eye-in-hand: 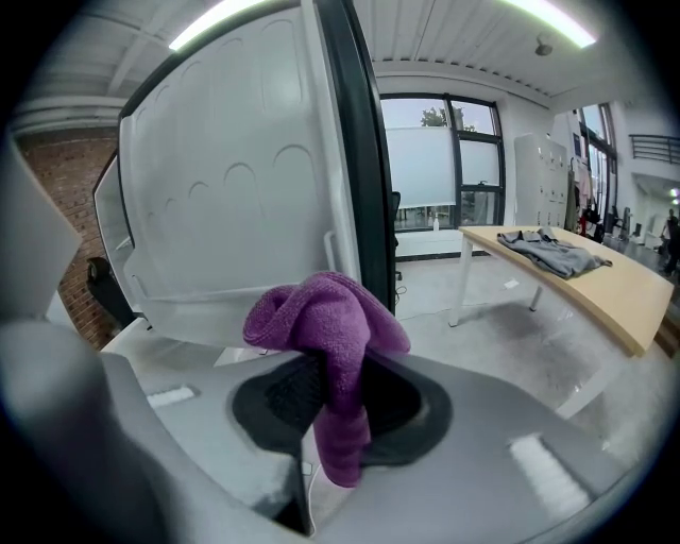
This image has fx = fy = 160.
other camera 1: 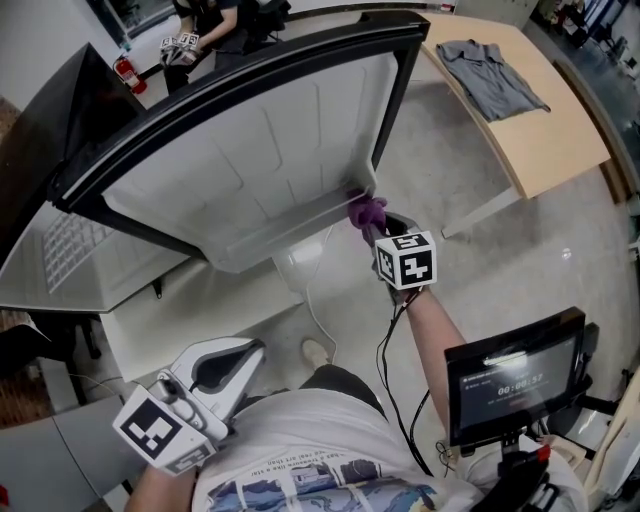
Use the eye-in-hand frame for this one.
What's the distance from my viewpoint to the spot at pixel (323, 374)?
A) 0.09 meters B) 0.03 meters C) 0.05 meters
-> A
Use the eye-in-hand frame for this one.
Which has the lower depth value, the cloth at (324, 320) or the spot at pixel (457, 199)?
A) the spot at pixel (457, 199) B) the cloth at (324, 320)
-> B
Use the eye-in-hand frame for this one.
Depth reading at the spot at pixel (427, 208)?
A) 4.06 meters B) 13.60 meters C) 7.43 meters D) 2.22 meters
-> D
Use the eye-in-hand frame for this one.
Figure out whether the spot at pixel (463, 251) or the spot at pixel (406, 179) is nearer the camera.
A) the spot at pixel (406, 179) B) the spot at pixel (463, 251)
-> B
